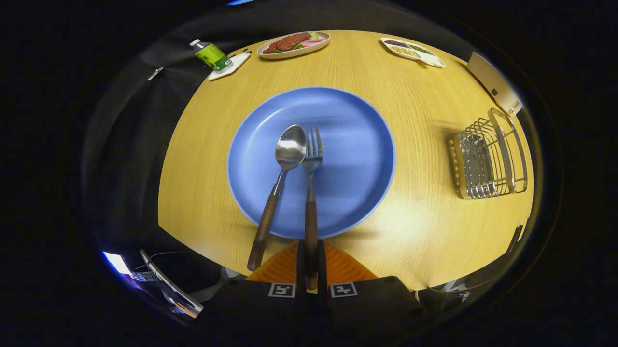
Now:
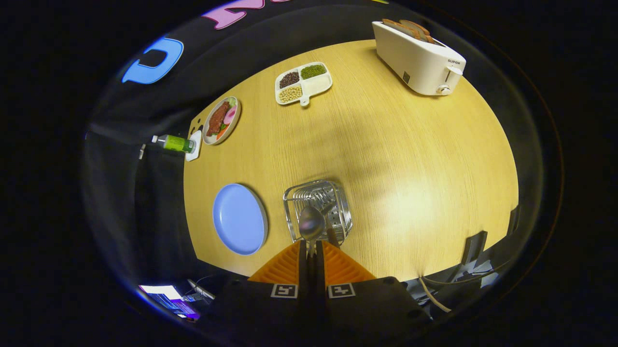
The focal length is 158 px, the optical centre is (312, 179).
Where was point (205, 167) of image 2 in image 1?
[240, 83]
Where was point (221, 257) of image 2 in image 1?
[202, 231]
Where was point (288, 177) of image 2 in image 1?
[416, 115]
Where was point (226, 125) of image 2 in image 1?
[303, 46]
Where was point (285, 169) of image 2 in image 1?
[411, 105]
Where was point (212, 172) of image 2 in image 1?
[252, 88]
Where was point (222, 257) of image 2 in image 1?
[205, 232]
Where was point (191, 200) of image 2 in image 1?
[186, 129]
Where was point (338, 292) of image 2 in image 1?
on the gripper
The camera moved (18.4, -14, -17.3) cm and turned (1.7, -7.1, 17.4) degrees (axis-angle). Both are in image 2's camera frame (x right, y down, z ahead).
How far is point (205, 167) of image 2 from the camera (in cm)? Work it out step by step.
Match in image 1: (240, 83)
Lens distortion: too large to triangulate
Depth by eye ≈ 47.5 cm
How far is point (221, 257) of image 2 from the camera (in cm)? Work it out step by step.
Match in image 1: (202, 231)
Lens distortion: too large to triangulate
Depth by eye ≈ 41.4 cm
